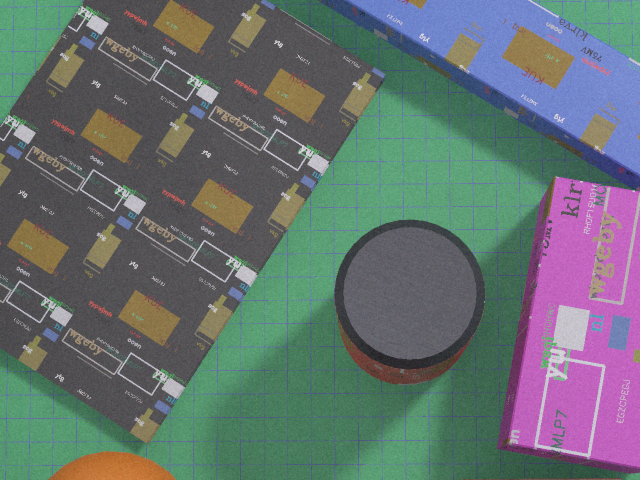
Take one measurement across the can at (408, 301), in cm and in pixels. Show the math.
True size ≈ 6.5 cm
Opposite edges: (339, 267), (473, 334)
Size in the image = √((473 - 339)² + (334 - 267)²) = 150 px
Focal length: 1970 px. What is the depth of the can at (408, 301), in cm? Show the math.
Distance from the camera = focal length × true size / size in the image = 1970 × 6.5 / 150 = 85.4 cm
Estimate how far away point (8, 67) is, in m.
1.003
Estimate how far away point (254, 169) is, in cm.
98.3
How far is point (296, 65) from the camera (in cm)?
99.0
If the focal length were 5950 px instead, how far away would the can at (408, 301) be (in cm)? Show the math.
Distance from the camera = focal length × true size / size in the image = 5950 × 6.5 / 150 = 257.8 cm
